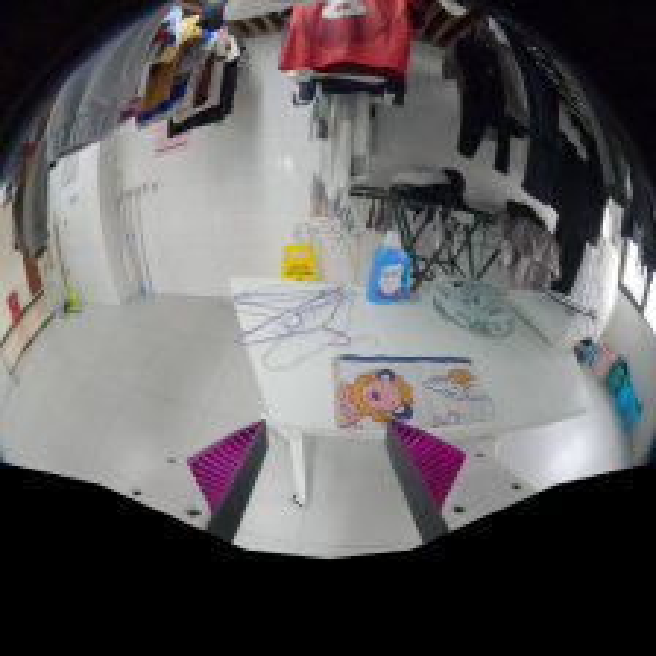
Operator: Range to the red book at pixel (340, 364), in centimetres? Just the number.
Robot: No red book visible
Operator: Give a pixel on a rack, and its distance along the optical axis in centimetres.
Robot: (440, 212), 119.5 cm
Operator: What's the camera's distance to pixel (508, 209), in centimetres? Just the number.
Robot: 133.8
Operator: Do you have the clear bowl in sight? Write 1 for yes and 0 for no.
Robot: 0
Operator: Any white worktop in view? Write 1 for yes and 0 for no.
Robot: 1
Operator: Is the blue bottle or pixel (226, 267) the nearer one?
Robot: blue bottle
